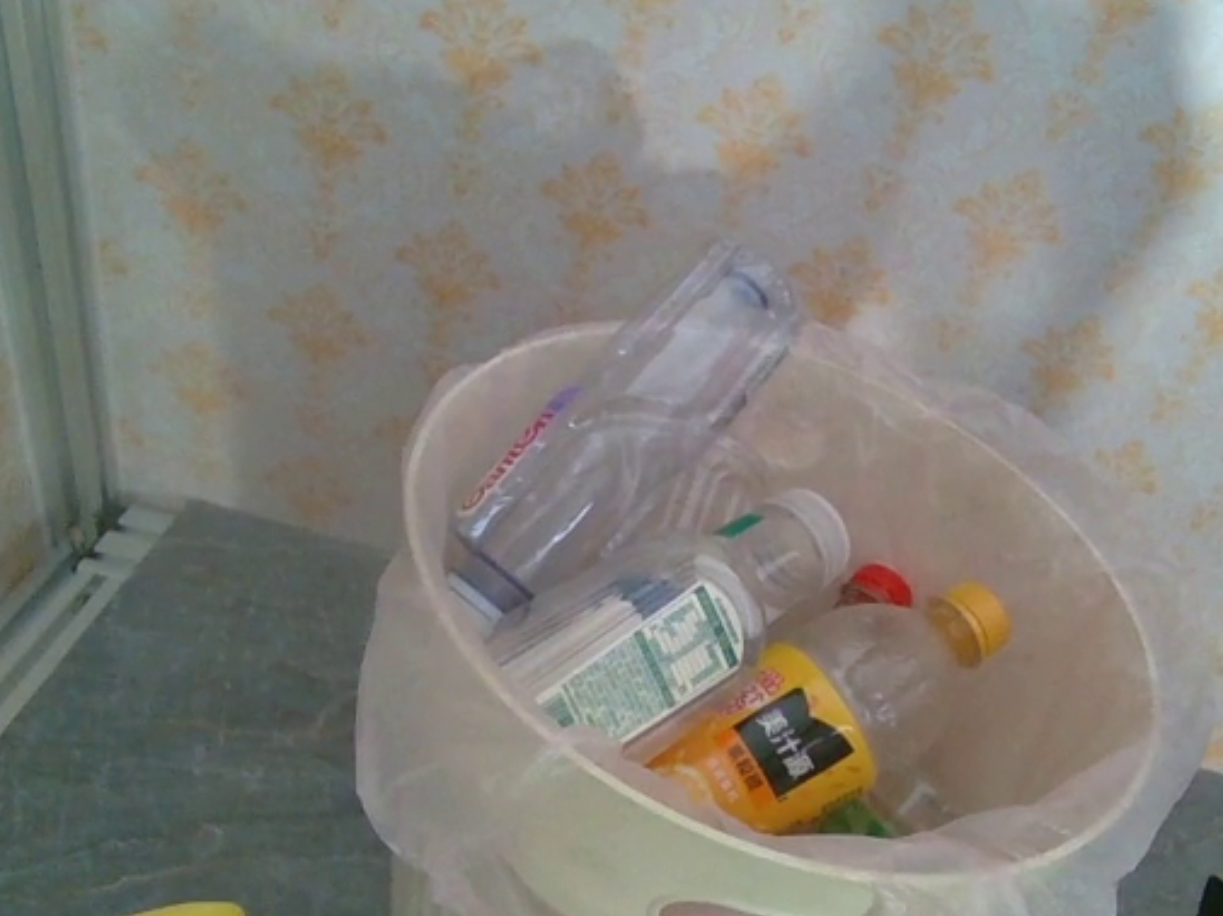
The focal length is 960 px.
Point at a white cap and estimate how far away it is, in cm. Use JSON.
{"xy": [819, 517], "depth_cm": 35.5}
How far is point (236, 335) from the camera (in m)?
0.576
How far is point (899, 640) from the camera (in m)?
0.349
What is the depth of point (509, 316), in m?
0.558
